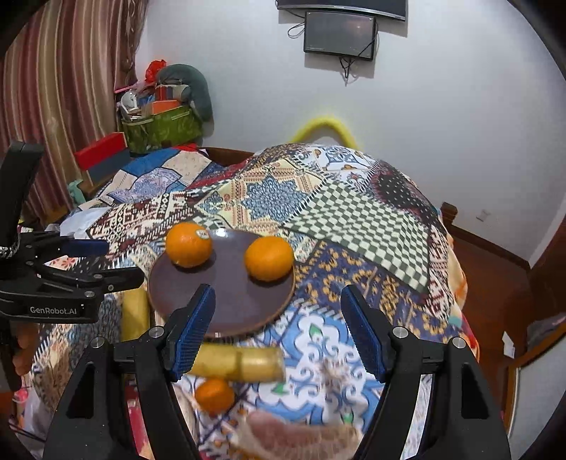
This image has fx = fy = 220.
Please tell me the depth of the spot at column 158, row 360 as seen from the camera. (in cm)
5.7
What's the spatial distance between the spot at column 459, row 214 and the spot at column 233, row 199, in cm?
156.1
Which is closer to the camera if you compare the spot at column 435, row 169 and the spot at column 233, row 199?
spot at column 233, row 199
In this picture, how far from the camera is the spot at column 319, row 194, in cm?
44.5
